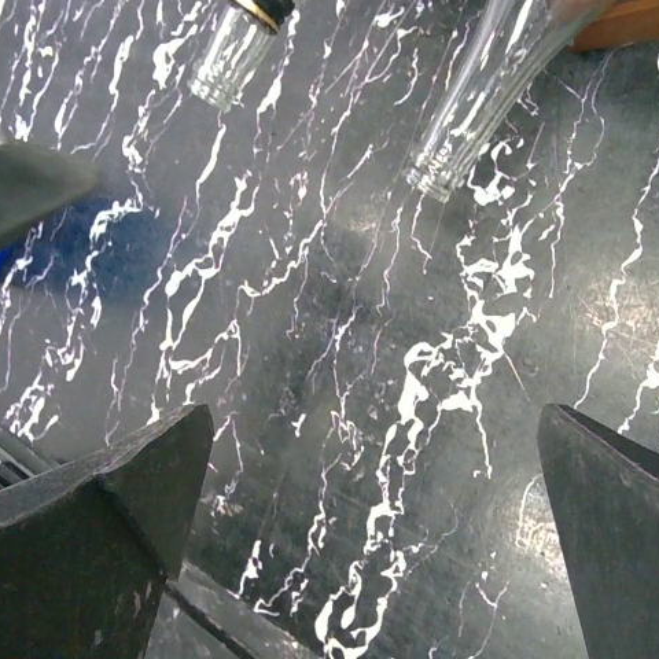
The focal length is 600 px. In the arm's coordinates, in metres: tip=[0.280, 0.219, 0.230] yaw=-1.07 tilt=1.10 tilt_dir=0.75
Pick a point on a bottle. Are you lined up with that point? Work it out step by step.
Bottle: pixel (536, 30)
Going straight down, the gripper lands at: (540, 422)
Error right in the image ≈ 0.026 m
Error up in the image ≈ 0.182 m
Image right, in the arm's axes = (cos(yaw), sin(yaw)) = (cos(-1.07), sin(-1.07)) = (0.480, -0.877)
Image up, in the arm's axes = (-sin(yaw), cos(yaw)) = (0.877, 0.480)
Move = error right × image right + error up × image up = 0.026 × (0.480, -0.877) + 0.182 × (0.877, 0.480) = (0.172, 0.065) m
Target = tip + move = (0.280, 0.219) + (0.172, 0.065) = (0.452, 0.284) m
Length of the move = √(0.172² + 0.065²) = 0.184 m
Lined up (within 0.02 m)? 0.184 ≥ 0.02, so no
